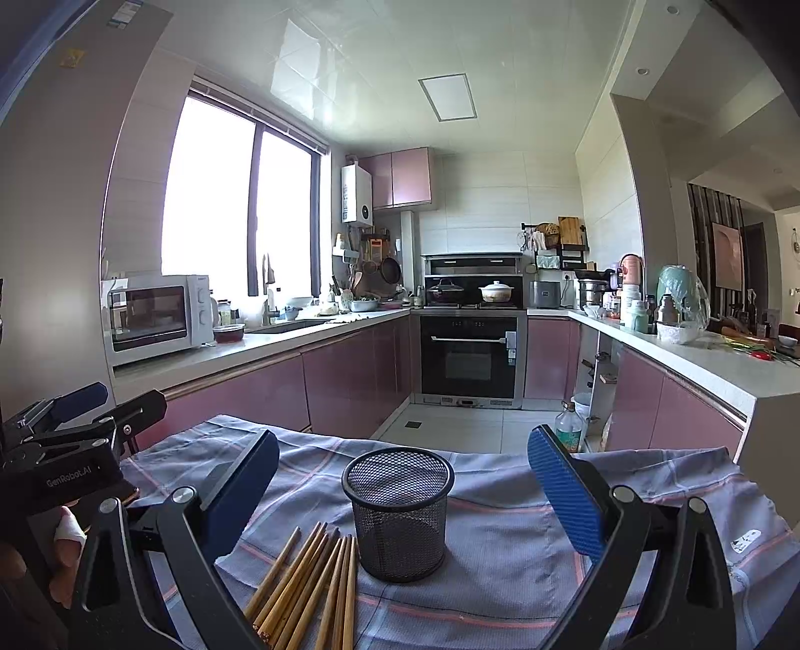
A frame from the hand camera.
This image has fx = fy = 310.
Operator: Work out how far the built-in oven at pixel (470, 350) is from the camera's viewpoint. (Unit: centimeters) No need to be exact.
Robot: Approximately 236 centimeters.
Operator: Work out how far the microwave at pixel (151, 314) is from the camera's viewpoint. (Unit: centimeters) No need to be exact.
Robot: Depth: 70 centimeters.
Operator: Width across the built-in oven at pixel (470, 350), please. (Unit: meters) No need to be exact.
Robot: Around 0.84 meters across.
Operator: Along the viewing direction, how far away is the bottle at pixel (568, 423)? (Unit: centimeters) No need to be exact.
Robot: Estimated at 151 centimeters.
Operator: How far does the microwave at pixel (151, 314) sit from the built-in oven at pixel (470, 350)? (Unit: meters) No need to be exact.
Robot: Best guess: 2.11 meters.
